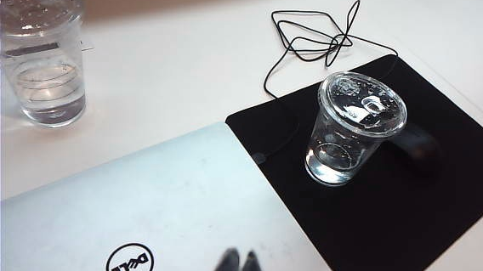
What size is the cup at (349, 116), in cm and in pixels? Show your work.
True size ≈ 13.0 cm
Endpoints: (305, 160), (384, 84)
Size in pixels = √((384 - 305)² + (160 - 84)²) = 110 px
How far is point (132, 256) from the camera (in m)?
0.36
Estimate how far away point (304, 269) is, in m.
0.38
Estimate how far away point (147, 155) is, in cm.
43.1
